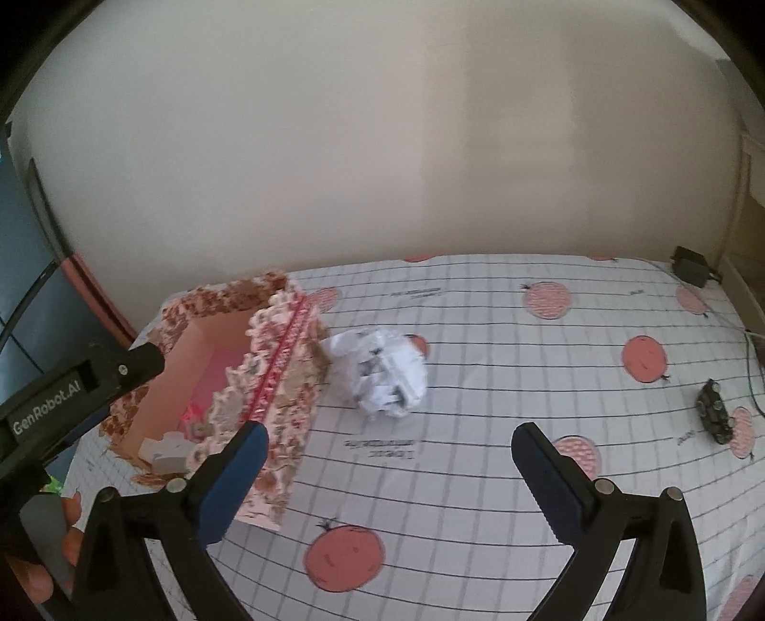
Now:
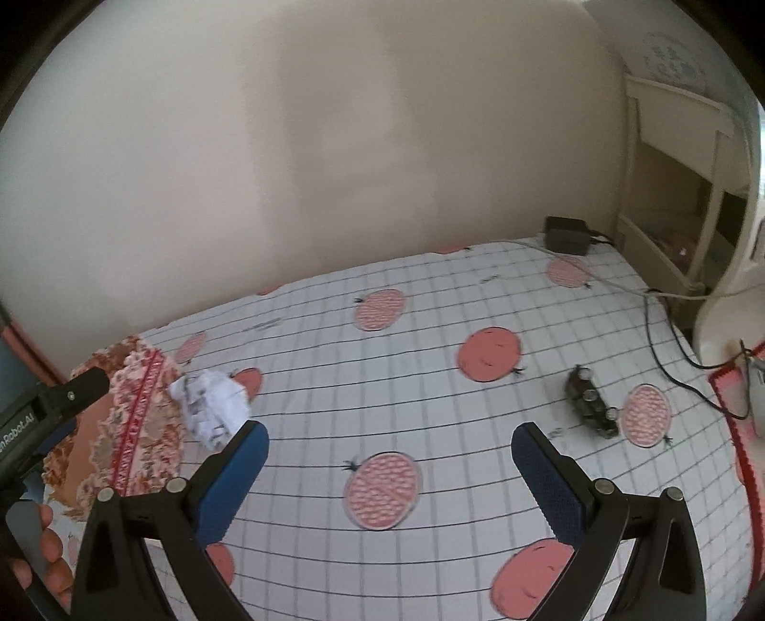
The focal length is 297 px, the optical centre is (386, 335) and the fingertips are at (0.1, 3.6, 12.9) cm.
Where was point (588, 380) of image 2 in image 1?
[718, 393]
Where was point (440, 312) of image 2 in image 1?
[602, 313]
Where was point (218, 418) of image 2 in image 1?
[398, 384]
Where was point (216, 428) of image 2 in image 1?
[390, 395]
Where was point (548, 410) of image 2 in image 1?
[685, 414]
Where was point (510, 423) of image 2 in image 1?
[662, 421]
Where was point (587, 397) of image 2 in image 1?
[716, 406]
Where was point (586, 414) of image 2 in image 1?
[714, 421]
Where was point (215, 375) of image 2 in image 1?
[391, 335]
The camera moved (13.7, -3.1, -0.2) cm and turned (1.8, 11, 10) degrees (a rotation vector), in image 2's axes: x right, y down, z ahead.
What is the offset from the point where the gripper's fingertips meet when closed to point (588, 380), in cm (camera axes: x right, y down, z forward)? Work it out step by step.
Match in image 1: (718, 393)
Lens distortion: too large to triangulate
Estimated depth ≈ 20.8 cm
Right of the camera ≈ 17.3 cm
Down from the camera ≈ 3.9 cm
From the fingertips = (right, down, depth) - fingertips = (17.3, 3.9, 20.8) - (0.1, 3.6, 12.9) = (17.2, 0.3, 7.9) cm
Would closing now pinch that exact spot? no
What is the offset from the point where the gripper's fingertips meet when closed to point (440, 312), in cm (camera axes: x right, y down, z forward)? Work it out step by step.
Match in image 1: (602, 313)
Lens distortion: too large to triangulate
Estimated depth ≈ 34.2 cm
Right of the camera = (x - centre x) * depth / focal length = (440 - 386) * 34.2 / 297 = 6.2 cm
Down from the camera = (y - centre y) * depth / focal length = (312 - 335) * 34.2 / 297 = -2.6 cm
From the fingertips = (right, down, depth) - fingertips = (6.2, -2.6, 34.2) - (0.1, 3.6, 12.9) = (6.1, -6.2, 21.3) cm
Would closing now pinch that exact spot? no
